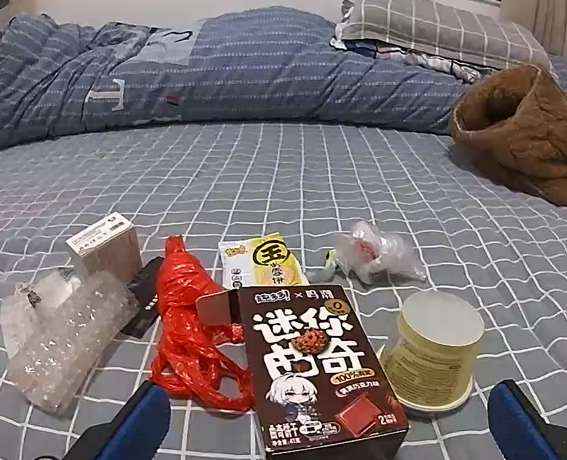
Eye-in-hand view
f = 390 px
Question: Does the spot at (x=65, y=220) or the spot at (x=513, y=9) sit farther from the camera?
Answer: spot at (x=513, y=9)

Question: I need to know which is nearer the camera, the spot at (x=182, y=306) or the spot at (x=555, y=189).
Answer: spot at (x=182, y=306)

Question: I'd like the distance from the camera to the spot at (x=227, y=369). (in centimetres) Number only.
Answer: 29.8

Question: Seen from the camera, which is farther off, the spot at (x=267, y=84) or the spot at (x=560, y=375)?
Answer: spot at (x=267, y=84)

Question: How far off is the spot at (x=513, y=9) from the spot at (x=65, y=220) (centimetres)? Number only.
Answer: 151.9

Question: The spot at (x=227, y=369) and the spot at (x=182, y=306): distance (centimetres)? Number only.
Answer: 6.9

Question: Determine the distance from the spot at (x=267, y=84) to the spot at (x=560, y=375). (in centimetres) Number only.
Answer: 88.7

